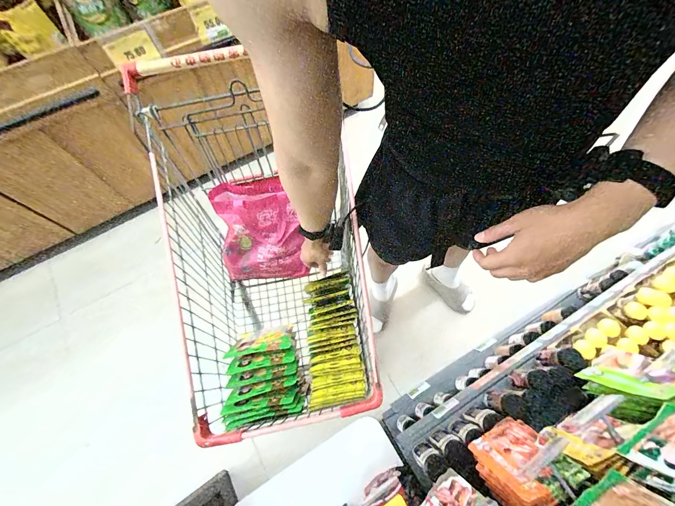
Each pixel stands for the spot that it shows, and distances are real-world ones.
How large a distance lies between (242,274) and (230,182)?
0.271 m

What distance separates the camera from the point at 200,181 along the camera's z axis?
806 millimetres

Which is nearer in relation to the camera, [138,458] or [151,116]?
[151,116]

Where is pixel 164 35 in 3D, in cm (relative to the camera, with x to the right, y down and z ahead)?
(-57.0, -71.4, 95.0)

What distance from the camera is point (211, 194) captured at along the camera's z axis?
77.0 cm

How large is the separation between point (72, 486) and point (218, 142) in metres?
0.872

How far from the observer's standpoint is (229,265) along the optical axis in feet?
2.844

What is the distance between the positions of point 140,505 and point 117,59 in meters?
1.358

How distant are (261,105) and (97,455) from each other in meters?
0.937

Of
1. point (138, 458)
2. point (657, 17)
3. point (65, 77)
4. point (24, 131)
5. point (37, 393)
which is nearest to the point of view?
point (657, 17)

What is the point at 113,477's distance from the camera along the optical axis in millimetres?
761

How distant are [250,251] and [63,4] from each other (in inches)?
35.88

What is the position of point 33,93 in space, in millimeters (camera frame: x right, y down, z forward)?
(-1027, -539, 976)

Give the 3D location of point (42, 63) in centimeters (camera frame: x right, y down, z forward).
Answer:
(-90.3, -57.9, 88.3)

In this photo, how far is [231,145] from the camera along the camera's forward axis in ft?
2.392

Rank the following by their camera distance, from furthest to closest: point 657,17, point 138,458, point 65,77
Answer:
point 65,77
point 138,458
point 657,17

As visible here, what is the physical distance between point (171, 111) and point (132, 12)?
626mm

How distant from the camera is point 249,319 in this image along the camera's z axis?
877 mm

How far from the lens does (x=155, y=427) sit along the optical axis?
0.874 metres

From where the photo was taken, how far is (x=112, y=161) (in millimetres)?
1145

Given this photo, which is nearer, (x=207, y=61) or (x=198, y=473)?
(x=207, y=61)

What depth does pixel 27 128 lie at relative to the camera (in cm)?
100.5

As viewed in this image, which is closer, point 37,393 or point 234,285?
point 37,393
